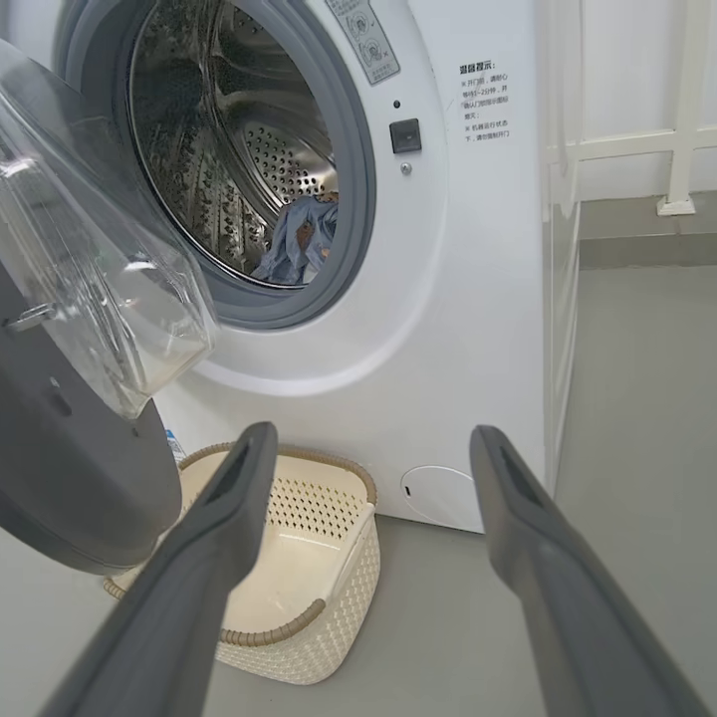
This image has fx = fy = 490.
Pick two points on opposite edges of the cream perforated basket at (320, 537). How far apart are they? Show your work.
True size ≈ 21.7 cm
Opposite edges: (273, 678), (347, 460)
Size in the image = √((347 - 273)² + (678 - 460)²) = 230 px
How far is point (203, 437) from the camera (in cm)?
66.9
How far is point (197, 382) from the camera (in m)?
0.593
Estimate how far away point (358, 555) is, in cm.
45.7
